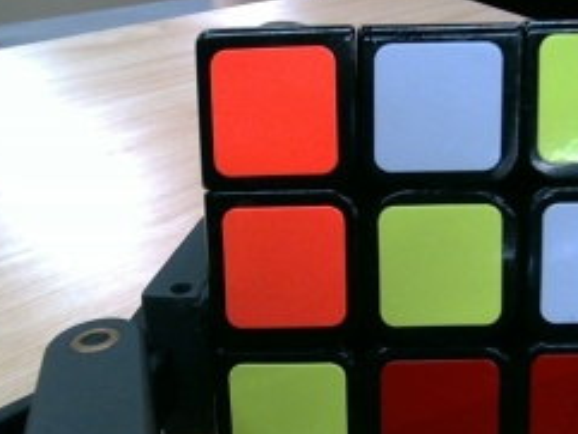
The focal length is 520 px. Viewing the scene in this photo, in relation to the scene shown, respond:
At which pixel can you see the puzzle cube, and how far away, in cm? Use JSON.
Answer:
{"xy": [437, 252], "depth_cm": 6.6}

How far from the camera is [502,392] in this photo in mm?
67

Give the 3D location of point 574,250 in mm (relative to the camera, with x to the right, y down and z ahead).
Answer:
(37, 4, 63)

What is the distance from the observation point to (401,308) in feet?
0.224

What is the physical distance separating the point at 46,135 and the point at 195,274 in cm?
28.6

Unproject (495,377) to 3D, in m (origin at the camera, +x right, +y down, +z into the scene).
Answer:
(0.028, 0.022, 0.067)

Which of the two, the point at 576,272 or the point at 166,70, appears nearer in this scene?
the point at 576,272

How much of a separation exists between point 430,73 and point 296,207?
2.4 cm

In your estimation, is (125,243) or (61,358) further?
(125,243)

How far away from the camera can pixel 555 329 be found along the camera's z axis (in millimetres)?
65

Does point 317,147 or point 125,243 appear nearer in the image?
point 317,147

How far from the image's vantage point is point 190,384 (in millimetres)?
77

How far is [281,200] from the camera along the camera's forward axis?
6.9cm

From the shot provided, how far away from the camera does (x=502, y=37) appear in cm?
6.2

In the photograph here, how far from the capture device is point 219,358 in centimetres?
7.4

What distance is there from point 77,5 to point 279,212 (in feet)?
5.329

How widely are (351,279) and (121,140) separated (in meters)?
0.284

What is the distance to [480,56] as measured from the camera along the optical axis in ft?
0.206
